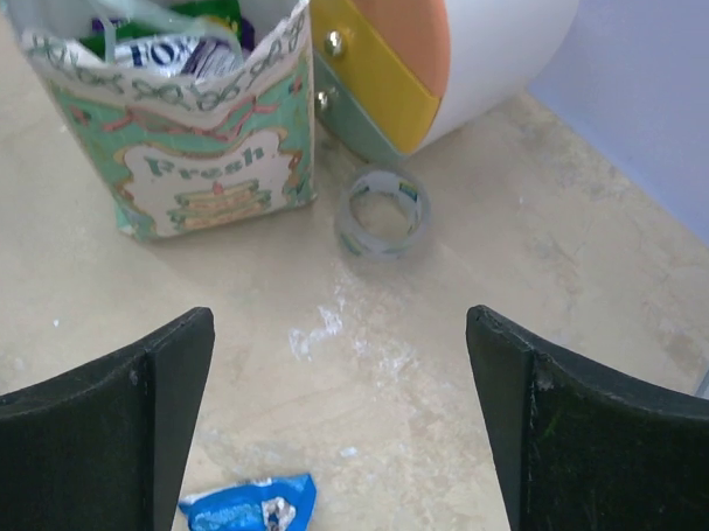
> Give me the side offset to the bag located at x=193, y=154, measured from the fingertips. Use millimeters. Answer in JSON. Use signs: + is right.
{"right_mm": -101}
> gripper to the blue packet located at x=261, y=508: go left or go right? Answer in JSON.
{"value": "left"}
> how far forward must the claw go to be level with the bag
Use millimeters. Answer in JSON.
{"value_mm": 174}
